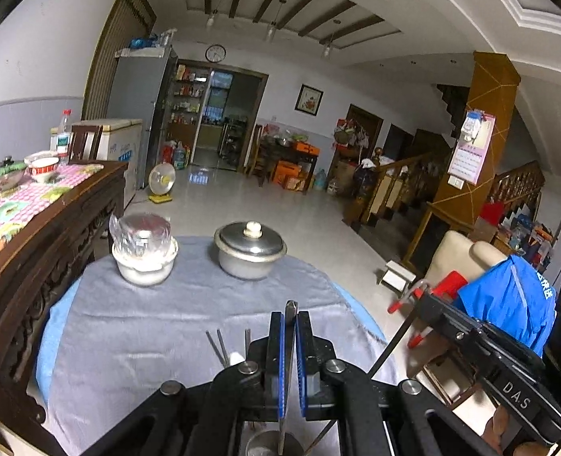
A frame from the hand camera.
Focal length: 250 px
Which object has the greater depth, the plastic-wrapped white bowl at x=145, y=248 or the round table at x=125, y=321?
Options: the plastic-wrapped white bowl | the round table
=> the plastic-wrapped white bowl
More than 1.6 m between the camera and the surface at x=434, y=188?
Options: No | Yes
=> Yes
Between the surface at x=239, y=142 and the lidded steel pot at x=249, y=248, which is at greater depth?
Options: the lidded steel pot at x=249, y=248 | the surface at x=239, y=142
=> the surface at x=239, y=142
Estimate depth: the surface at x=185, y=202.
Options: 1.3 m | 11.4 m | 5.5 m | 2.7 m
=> 2.7 m
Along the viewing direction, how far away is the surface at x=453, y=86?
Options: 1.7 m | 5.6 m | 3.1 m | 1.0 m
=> 3.1 m
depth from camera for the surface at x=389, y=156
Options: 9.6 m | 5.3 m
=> 5.3 m
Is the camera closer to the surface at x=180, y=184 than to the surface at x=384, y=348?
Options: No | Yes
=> No
